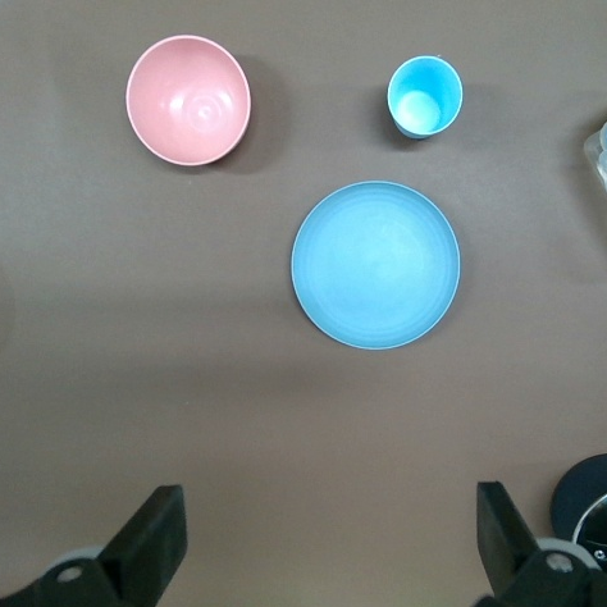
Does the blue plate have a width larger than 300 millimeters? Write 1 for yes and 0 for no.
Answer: 0
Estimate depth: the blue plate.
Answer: Roughly 606 millimeters
